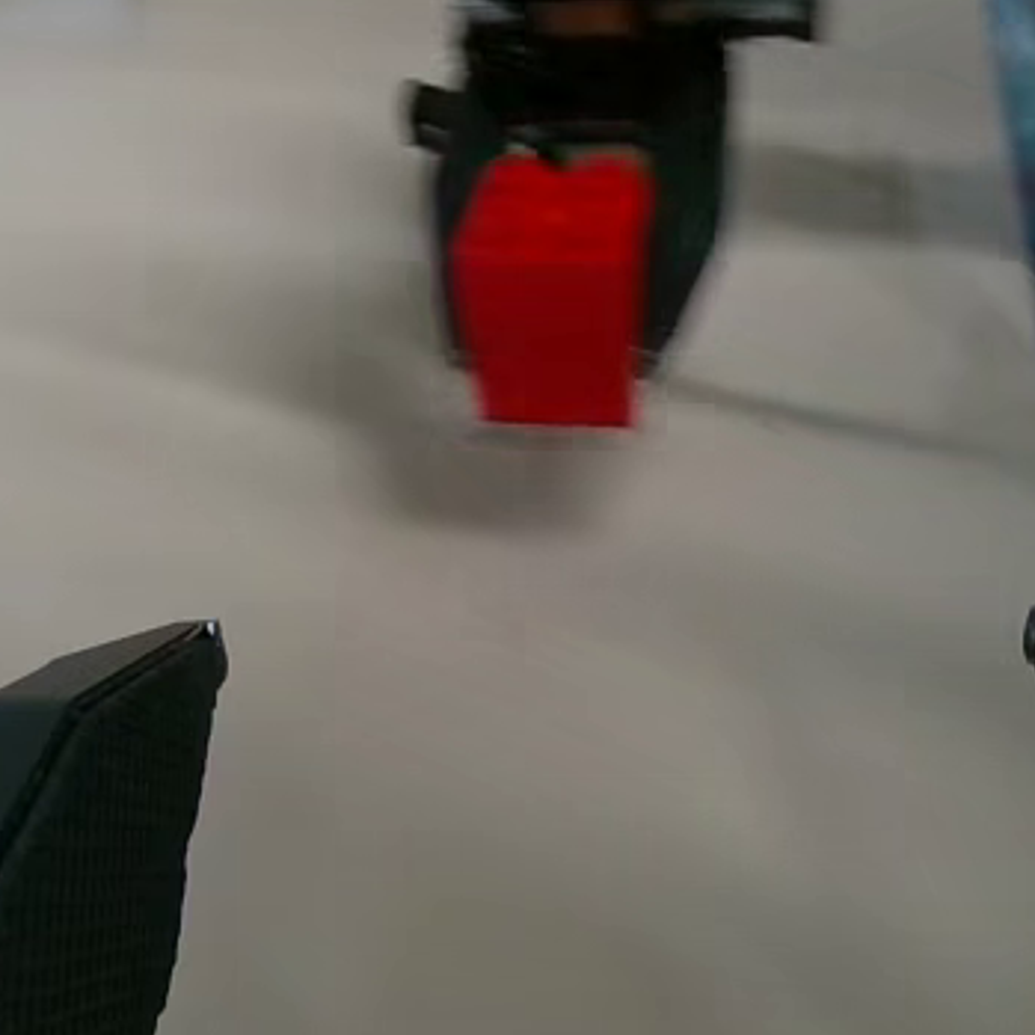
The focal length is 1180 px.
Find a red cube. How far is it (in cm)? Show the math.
Position in the image: (553, 283)
Edge pixels: (533, 427), (560, 161)
Span in pixels = √((560 - 533)² + (427 - 161)²) = 267 px
True span ≈ 4.7 cm
Depth = focal length × true span / span in pixels = 1180 × 4.7 / 267 = 20.8 cm
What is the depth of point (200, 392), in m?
0.27
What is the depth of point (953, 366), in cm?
27.8
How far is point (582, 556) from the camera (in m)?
0.23
